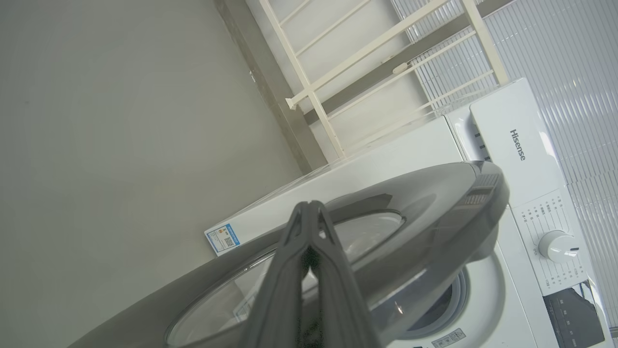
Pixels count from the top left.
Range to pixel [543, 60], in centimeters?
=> 88.0 cm
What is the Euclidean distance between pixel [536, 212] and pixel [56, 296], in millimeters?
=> 877 mm
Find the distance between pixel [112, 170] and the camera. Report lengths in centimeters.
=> 55.8 cm
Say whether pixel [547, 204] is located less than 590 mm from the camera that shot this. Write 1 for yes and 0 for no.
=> 1
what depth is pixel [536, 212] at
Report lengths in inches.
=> 15.5 in
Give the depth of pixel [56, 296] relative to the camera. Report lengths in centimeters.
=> 39.9 cm
